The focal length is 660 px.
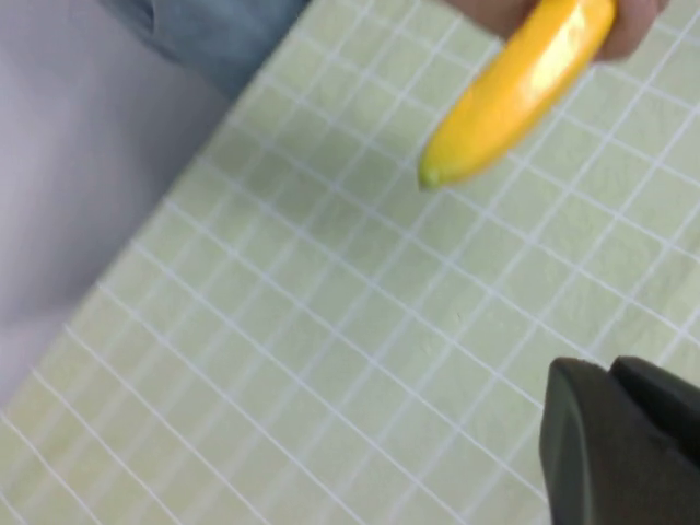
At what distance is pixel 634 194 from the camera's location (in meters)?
0.42

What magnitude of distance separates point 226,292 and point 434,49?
0.24m

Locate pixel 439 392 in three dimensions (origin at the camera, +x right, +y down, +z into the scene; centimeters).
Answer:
(6.2, 8.1, 44.2)

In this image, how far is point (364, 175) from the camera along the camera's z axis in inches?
19.47

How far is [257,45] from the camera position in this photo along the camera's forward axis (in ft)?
1.94

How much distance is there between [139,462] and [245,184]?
0.770ft

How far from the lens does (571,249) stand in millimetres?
428

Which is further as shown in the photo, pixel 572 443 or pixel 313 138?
pixel 313 138

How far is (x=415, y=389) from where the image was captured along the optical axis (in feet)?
1.47

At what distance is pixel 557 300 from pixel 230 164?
0.919 ft

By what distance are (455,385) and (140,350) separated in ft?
0.86

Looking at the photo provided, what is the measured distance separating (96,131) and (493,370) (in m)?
0.47

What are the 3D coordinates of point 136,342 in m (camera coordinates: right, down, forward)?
(-0.172, 0.059, 0.544)

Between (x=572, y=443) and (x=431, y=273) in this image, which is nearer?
(x=572, y=443)

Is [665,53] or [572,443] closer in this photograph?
[572,443]

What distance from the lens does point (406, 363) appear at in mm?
454

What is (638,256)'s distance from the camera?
1.353 ft

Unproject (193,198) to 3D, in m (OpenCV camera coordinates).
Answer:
(-0.127, -0.061, 0.551)

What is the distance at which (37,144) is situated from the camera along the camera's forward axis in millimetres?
639

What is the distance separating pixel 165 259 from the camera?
21.63 inches

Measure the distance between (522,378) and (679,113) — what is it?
0.20m
